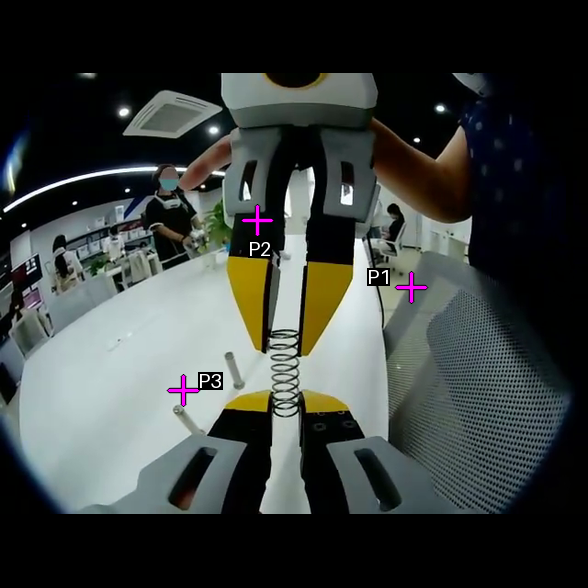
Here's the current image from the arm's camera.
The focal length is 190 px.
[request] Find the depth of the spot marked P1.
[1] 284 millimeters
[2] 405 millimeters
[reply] [1] 284 millimeters
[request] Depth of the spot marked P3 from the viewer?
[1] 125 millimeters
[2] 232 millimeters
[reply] [2] 232 millimeters
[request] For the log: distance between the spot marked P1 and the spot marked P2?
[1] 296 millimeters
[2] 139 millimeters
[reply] [1] 296 millimeters
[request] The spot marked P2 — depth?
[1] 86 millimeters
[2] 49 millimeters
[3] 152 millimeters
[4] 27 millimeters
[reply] [1] 86 millimeters
